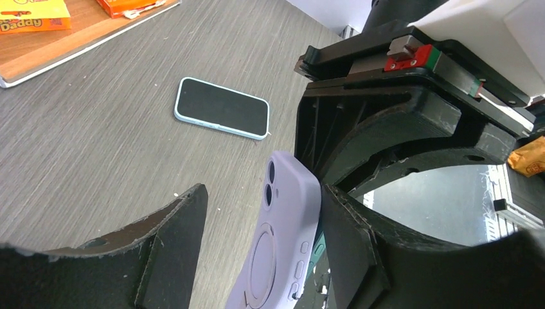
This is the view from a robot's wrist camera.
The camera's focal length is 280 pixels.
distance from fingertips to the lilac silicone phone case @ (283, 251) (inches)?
1.5
